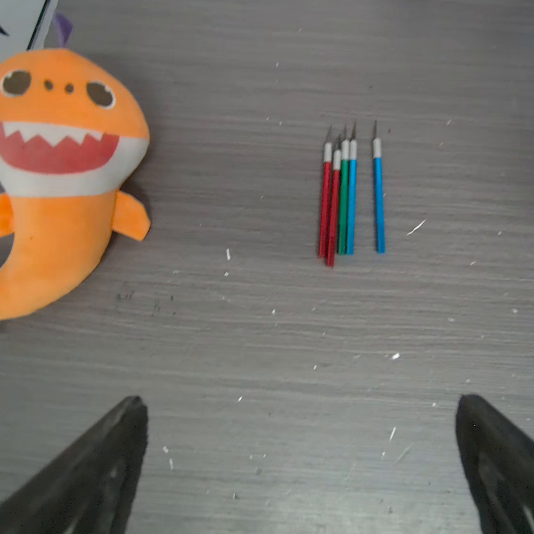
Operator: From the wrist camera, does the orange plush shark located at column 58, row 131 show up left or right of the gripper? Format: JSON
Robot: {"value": "left"}
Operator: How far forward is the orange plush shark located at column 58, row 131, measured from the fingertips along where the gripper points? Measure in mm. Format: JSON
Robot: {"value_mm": 192}
